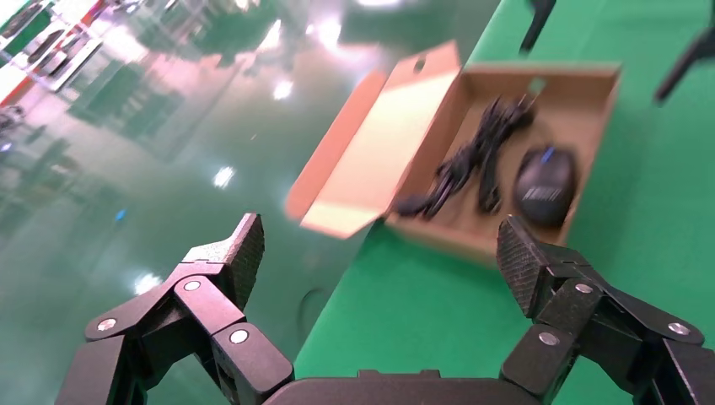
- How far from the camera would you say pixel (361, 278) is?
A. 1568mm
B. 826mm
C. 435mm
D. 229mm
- C
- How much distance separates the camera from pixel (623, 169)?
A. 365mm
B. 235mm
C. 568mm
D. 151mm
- A
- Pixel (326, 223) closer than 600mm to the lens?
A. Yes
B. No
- A
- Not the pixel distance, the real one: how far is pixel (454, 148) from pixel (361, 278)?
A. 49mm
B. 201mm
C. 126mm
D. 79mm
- B
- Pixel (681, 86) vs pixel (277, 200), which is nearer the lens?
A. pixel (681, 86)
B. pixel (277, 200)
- A
